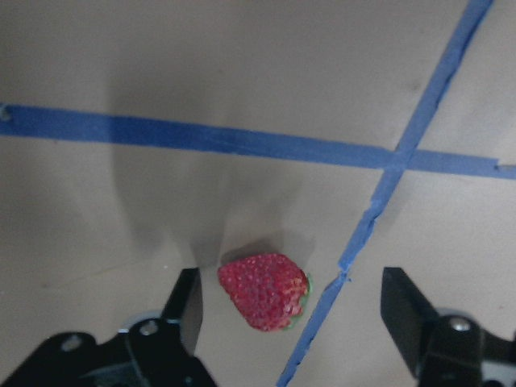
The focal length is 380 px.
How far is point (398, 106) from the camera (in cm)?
13.8
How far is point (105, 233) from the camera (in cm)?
13.7
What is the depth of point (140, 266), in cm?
15.1
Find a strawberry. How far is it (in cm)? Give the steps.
Position in the image: (266, 285)
Opposite edges: (248, 257), (293, 323)
Size in pixels = sqrt((293 - 248)^2 + (323 - 257)^2) = 80 px
True size ≈ 3.2 cm
Distance from the camera = focal length * true size / size in pixels = 380 * 3.2 / 80 = 15.2 cm
